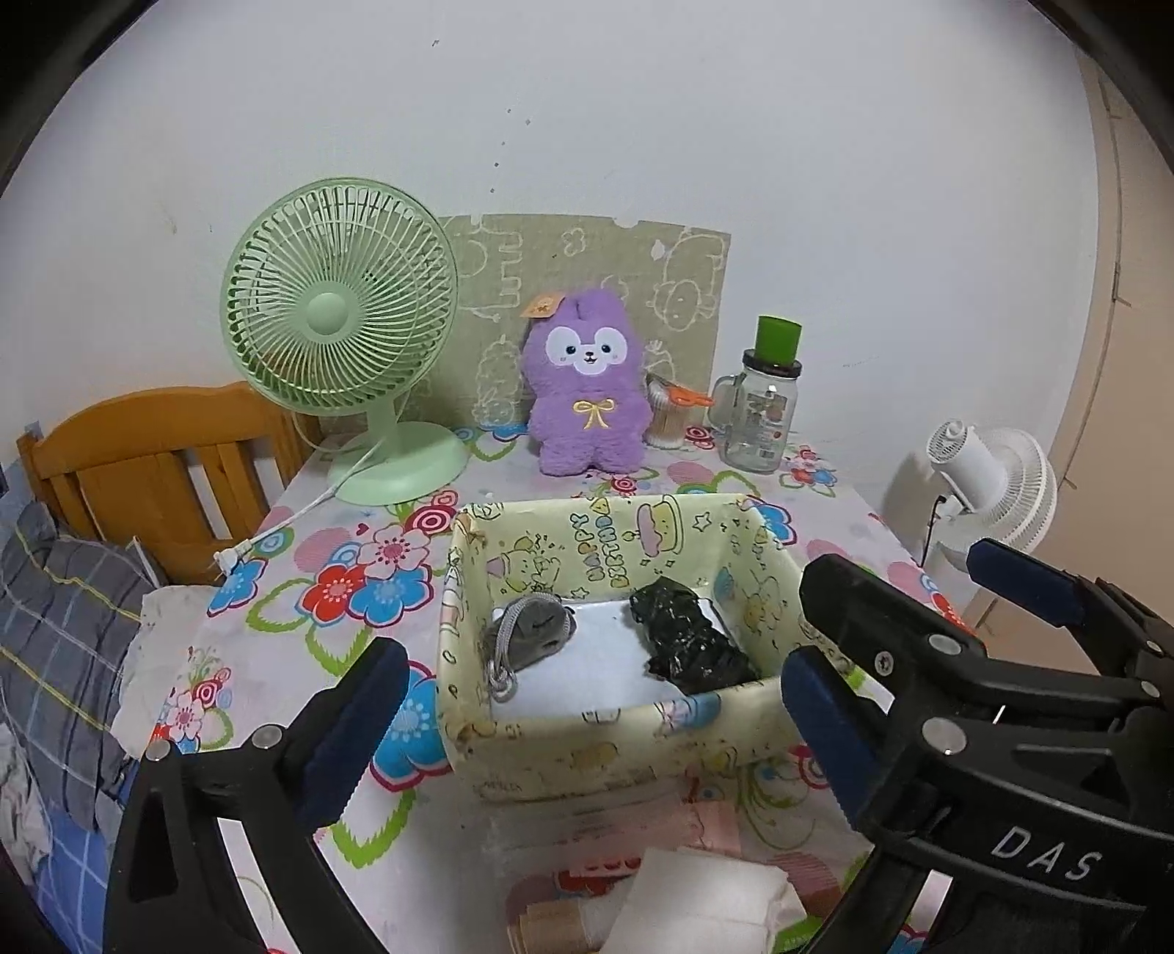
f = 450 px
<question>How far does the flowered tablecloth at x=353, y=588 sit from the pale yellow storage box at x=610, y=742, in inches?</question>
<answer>10.8 in</answer>
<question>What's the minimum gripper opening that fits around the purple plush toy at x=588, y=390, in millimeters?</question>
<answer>132 mm</answer>
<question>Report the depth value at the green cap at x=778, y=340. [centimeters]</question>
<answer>44.9 cm</answer>
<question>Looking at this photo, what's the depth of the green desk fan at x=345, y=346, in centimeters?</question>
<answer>30.6 cm</answer>
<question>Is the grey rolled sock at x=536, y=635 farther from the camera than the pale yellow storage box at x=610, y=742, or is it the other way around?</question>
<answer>the grey rolled sock</answer>
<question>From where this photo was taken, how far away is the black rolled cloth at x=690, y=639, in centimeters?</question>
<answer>27.3 cm</answer>
